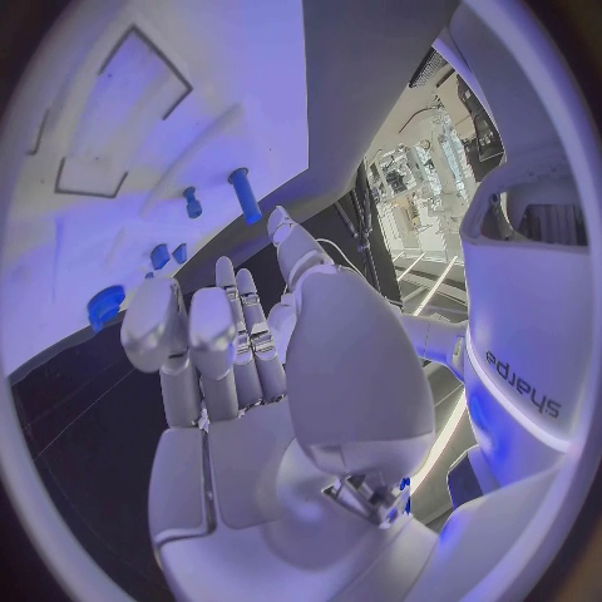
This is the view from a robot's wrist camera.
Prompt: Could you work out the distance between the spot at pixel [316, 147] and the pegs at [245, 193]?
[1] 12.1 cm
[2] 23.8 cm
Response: [1]

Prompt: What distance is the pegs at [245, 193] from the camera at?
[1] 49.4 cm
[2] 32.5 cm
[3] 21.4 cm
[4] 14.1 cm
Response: [4]

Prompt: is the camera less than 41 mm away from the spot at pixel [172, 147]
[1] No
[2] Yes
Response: [1]

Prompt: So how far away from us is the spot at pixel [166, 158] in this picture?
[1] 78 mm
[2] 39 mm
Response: [1]

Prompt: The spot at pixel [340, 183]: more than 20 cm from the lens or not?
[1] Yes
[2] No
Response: [1]

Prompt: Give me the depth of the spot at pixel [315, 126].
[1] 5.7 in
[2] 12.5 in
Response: [1]

